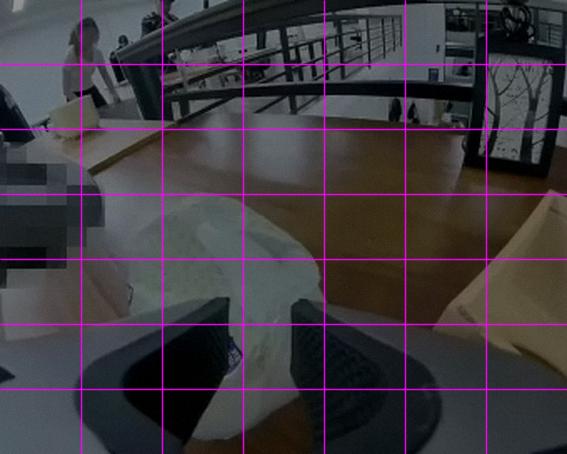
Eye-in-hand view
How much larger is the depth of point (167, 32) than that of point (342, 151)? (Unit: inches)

8.9 inches

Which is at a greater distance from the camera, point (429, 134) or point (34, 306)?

point (429, 134)

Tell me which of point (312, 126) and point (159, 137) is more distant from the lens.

point (159, 137)

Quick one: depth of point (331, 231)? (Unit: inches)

9.6 inches

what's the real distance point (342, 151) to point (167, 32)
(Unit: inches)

27.3 inches

